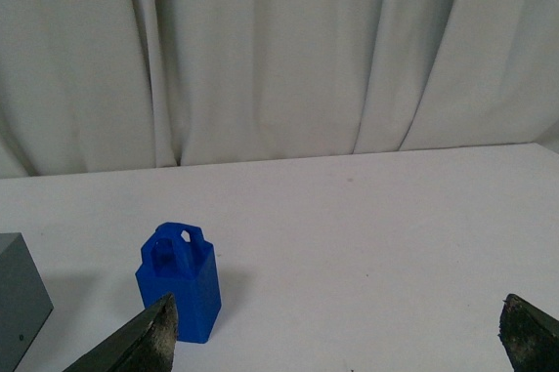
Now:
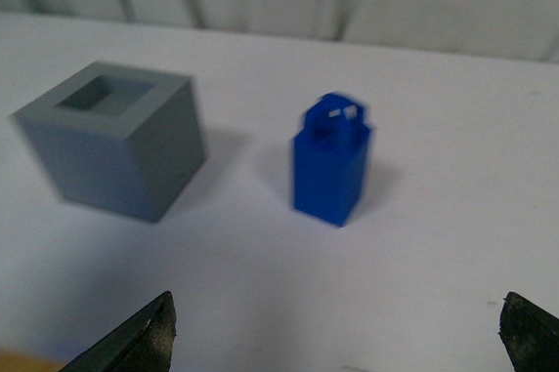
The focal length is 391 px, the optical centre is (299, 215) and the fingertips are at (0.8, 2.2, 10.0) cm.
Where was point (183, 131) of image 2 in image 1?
[18, 288]
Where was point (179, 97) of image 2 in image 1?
[10, 253]
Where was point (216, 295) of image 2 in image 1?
out of view
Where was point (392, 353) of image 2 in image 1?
out of view
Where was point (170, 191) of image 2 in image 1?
[12, 356]
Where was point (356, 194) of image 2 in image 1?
[214, 307]
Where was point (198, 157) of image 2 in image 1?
[43, 310]
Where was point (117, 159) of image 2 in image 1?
out of view
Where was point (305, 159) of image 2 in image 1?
[153, 288]
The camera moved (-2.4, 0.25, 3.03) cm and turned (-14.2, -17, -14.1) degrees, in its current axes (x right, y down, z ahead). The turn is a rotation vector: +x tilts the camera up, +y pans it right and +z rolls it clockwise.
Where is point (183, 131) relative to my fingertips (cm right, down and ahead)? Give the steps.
In image 1: (18, 288)
Lens distortion: small, but there's too little parallax to triangulate reliably
Depth ≈ 30.5 cm
Right of the camera = (x − centre x) × depth / focal length = (183 − 299) × 30.5 / 391 = -9.0 cm
Down from the camera = (y − centre y) × depth / focal length = (131 − 215) × 30.5 / 391 = -6.6 cm
Offset = (right, down, depth) − fingertips = (-9.0, -6.6, 30.5) − (0.8, 2.2, 10.0) = (-9.8, -8.8, 20.5) cm
If I closed now, would that point be between the fingertips? no
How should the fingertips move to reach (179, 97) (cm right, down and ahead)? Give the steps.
In image 1: (10, 253)
Lens distortion: small, but there's too little parallax to triangulate reliably
Depth ≈ 29.2 cm
Right of the camera = (x − centre x) × depth / focal length = (179 − 299) × 29.2 / 391 = -9.0 cm
Down from the camera = (y − centre y) × depth / focal length = (97 − 215) × 29.2 / 391 = -8.8 cm
Offset = (right, down, depth) − fingertips = (-9.0, -8.8, 29.2) − (0.8, 2.2, 10.0) = (-9.8, -11.0, 19.2) cm
If I closed now, would that point be between the fingertips? no
